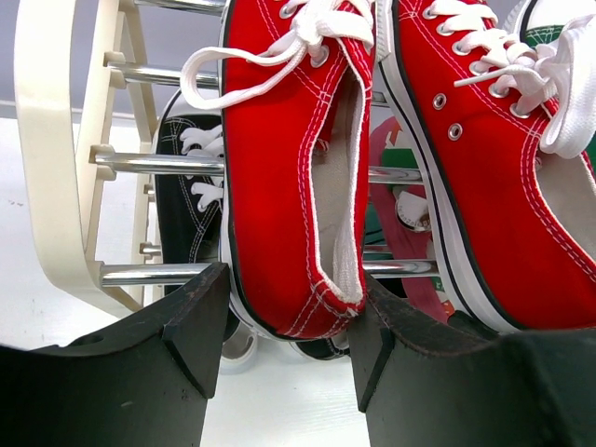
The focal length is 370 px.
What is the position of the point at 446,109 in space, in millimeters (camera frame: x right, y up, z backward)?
(74, 61, -184)

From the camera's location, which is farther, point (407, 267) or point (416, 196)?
point (416, 196)

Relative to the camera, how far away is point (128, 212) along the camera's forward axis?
51.6cm

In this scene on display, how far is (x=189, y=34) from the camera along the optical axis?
0.414 metres

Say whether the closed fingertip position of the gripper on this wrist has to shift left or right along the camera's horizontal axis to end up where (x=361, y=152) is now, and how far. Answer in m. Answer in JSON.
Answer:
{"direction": "right", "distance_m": 0.028}

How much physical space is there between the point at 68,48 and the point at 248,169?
0.235 ft

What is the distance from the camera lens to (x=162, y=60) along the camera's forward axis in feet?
1.422

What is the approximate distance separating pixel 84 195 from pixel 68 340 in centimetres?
37.3

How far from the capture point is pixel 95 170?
17.0 centimetres

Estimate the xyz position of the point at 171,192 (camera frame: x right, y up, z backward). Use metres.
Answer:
(-0.105, 0.030, -0.297)

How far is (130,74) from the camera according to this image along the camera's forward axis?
0.642 ft

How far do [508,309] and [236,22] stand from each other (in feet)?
0.597

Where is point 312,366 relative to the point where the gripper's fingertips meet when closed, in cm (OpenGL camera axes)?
(2.2, -17.6, -35.8)

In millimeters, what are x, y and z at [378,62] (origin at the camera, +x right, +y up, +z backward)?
(46, 99, -215)

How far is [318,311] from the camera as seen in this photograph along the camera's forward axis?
0.124m

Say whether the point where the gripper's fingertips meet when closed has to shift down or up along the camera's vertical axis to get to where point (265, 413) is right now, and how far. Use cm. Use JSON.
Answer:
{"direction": "down", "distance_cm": 22.5}

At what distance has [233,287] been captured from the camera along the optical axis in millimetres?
140

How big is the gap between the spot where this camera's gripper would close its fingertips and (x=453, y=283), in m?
0.096

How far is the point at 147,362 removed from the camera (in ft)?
0.220

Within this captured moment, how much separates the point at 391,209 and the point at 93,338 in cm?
32.2

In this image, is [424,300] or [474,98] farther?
[424,300]

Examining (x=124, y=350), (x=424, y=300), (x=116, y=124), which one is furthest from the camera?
(x=116, y=124)

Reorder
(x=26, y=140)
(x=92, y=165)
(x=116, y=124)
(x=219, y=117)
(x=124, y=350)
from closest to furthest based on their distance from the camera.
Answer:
(x=124, y=350) < (x=26, y=140) < (x=92, y=165) < (x=219, y=117) < (x=116, y=124)

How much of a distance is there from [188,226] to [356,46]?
191mm

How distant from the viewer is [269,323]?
0.131m

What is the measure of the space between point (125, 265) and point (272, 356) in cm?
37.2

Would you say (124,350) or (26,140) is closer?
(124,350)
